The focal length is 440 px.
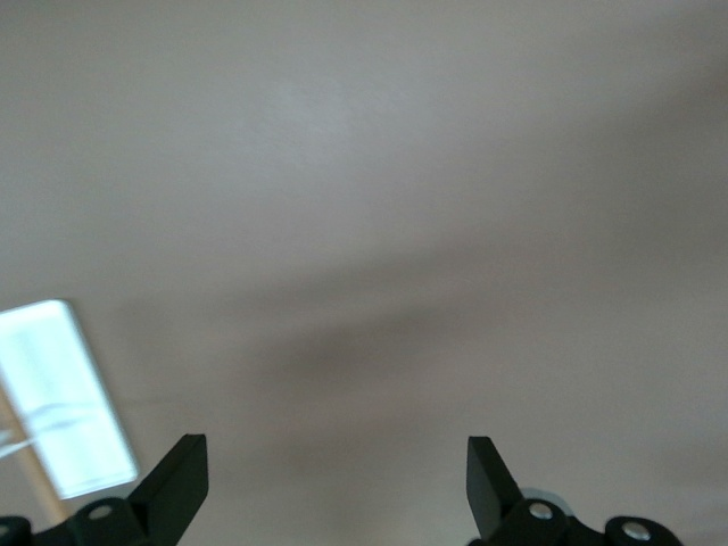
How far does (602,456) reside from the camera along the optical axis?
23.01 inches

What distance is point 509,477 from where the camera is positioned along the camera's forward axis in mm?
121

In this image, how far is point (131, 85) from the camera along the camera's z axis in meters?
0.46

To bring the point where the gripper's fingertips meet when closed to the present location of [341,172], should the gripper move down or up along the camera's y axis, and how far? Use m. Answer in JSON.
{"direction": "up", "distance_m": 0.179}

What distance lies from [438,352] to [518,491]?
1.402 feet

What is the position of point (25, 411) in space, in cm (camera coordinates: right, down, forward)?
(-40.4, 15.8, 51.7)

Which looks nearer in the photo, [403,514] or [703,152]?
[703,152]

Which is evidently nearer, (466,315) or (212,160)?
(212,160)

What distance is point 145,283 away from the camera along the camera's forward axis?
49.9 cm

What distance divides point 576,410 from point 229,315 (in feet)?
1.49

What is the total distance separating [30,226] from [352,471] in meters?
0.47

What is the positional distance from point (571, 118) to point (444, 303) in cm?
25.3

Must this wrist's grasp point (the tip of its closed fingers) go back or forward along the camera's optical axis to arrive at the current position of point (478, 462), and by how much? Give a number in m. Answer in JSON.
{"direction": "back", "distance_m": 0.032}

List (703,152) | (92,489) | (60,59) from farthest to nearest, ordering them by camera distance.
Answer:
(92,489) > (703,152) > (60,59)

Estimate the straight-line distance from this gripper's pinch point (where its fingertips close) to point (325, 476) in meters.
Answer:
0.44

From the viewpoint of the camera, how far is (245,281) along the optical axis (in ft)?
1.66

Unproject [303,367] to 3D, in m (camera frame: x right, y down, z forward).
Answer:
(-0.078, 0.109, 0.532)

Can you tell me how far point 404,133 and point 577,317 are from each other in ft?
1.01

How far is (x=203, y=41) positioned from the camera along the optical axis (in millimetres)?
453

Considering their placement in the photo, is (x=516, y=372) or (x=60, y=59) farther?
(x=516, y=372)

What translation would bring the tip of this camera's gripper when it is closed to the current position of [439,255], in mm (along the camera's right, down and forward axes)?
(94, -89, 351)

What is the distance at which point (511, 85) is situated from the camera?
482 millimetres

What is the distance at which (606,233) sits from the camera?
523mm

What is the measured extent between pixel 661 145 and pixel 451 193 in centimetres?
25.2

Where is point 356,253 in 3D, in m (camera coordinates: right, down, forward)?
(-0.013, -0.029, 0.508)

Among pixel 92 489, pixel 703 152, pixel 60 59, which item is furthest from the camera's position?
pixel 92 489

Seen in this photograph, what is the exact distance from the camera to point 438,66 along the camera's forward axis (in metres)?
0.47
